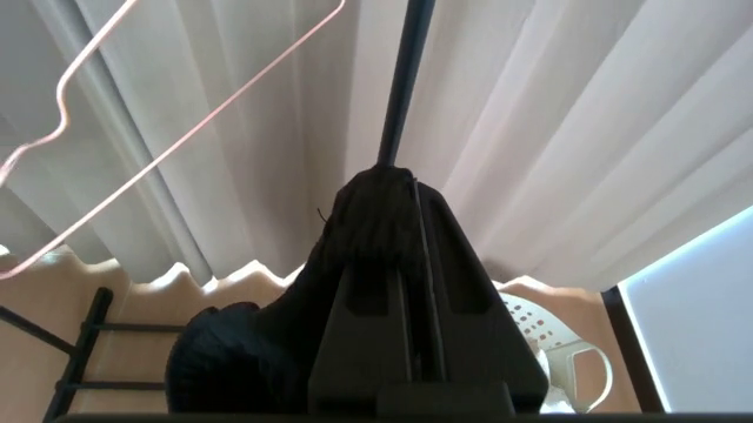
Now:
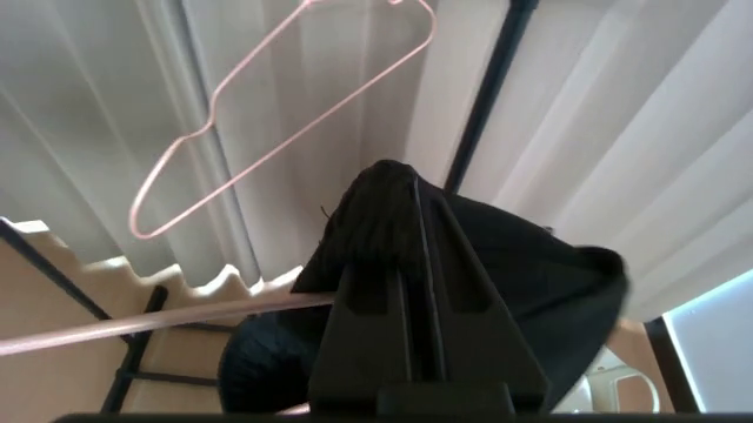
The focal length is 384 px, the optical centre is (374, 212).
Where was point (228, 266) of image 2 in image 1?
[178, 264]
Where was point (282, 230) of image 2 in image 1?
[229, 224]
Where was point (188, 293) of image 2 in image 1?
[135, 294]
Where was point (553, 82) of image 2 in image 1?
[496, 57]
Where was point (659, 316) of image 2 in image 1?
[614, 285]
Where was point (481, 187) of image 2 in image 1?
[432, 170]
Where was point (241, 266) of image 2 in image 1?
[188, 262]
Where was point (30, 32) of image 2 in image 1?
out of view
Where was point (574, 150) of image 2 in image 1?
[523, 129]
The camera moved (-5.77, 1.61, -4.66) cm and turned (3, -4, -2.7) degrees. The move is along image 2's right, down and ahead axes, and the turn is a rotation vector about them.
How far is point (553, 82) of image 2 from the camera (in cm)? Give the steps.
In image 1: (496, 57)
Lens distortion: small
Without the rotation = (496, 57) rotated by (-3, 4, 2.7) degrees = (530, 83)
Parallax in x = 530 - 553 = -23 px
Pixels from centre = 530 - 374 = 156 px
Depth = (focal length × move right - pixels from centre × move ahead) / parallax = (384 × (-5.77) - 156 × (-4.66)) / (-23) = (-2215.68 - (-726.96)) / (-23) = -1488.72 / (-23) = 64.7 cm
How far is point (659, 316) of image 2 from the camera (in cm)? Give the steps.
In image 1: (614, 285)
Lens distortion: small
Without the rotation = (614, 285) rotated by (-3, 4, 2.7) degrees = (652, 323)
Parallax in x = 652 - 659 = -7 px, too small to triangulate
Estimated depth ≈ 134.0 cm
